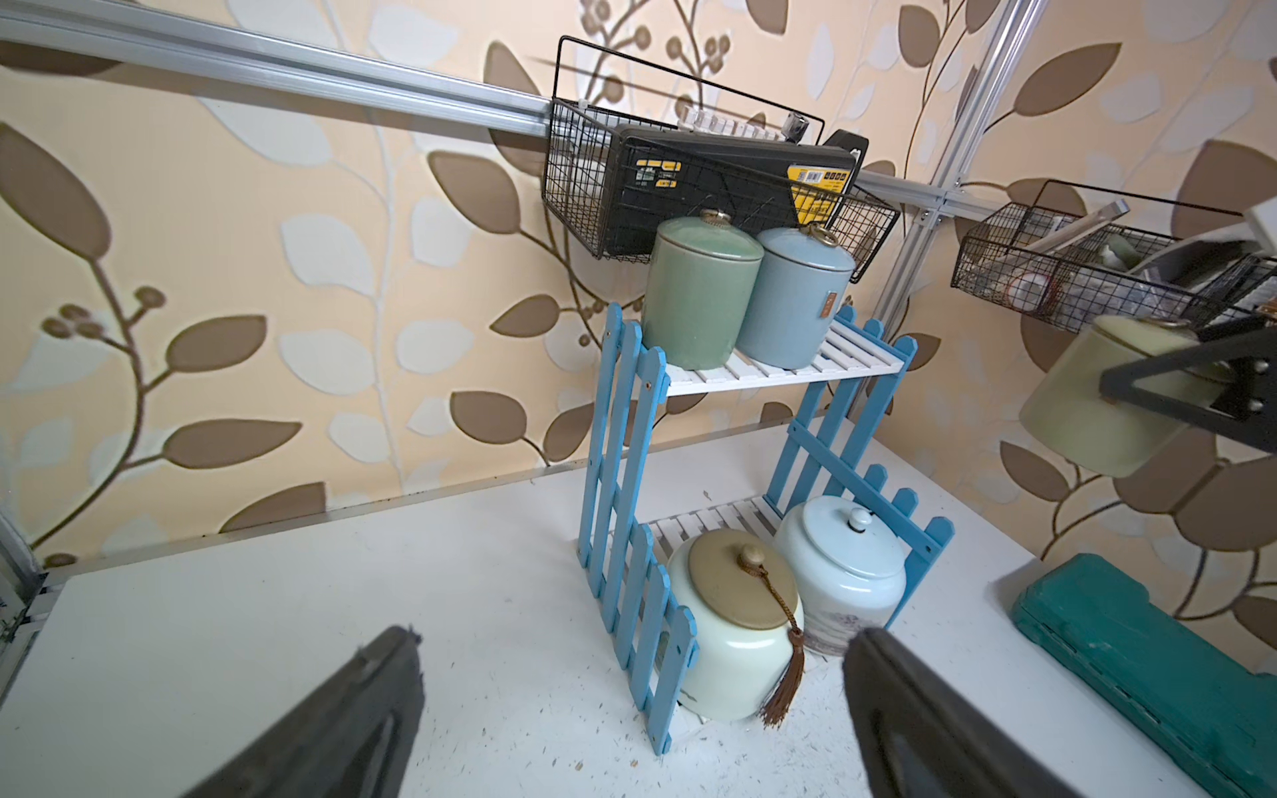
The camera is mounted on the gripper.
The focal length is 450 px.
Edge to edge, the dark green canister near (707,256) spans 7.5 cm.
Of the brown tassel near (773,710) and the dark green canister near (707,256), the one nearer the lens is the dark green canister.
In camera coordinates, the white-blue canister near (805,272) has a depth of 33.2 cm.
